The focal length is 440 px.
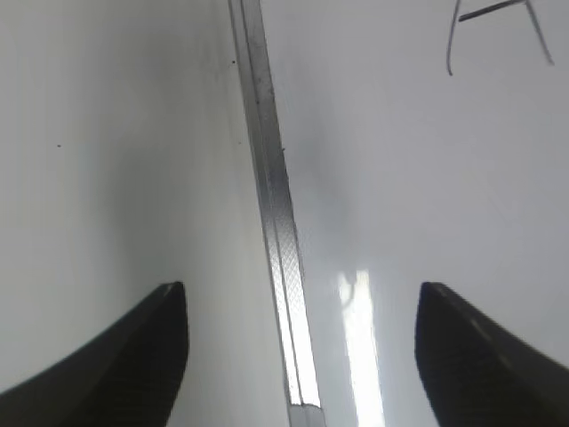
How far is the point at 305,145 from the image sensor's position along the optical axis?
0.854 ft

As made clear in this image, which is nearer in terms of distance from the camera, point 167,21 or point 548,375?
point 548,375

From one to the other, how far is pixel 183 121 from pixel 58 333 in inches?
5.72

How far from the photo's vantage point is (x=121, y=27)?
0.26 m

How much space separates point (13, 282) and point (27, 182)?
59mm

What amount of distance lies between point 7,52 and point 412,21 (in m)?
0.24

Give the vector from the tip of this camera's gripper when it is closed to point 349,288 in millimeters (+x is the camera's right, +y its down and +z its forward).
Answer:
(36, 18, 140)

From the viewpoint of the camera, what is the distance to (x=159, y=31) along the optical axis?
26.3 centimetres

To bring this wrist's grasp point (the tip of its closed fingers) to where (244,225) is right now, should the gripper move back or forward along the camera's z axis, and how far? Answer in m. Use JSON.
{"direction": "forward", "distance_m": 0.142}

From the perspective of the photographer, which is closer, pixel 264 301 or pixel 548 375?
pixel 548 375

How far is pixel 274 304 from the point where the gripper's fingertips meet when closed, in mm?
144

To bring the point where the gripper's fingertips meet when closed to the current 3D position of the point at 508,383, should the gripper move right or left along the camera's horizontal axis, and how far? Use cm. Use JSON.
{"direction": "right", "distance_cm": 3.4}

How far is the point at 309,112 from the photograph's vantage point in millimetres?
260

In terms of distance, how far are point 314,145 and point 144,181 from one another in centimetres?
10.3

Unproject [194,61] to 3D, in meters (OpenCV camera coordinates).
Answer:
(-0.054, -0.082, 0.262)

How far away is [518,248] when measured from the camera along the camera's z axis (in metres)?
0.26

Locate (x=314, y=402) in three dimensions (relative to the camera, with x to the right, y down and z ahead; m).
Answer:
(0.017, 0.120, 0.259)

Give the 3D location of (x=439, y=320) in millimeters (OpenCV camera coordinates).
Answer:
(35, 28, 100)

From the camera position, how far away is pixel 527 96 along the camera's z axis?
10.31 inches

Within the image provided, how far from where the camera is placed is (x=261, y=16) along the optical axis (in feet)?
0.86

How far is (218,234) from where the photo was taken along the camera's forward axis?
0.26 metres

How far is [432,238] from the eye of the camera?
0.26 meters

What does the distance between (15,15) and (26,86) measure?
1.71 inches

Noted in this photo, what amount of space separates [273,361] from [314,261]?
65 mm
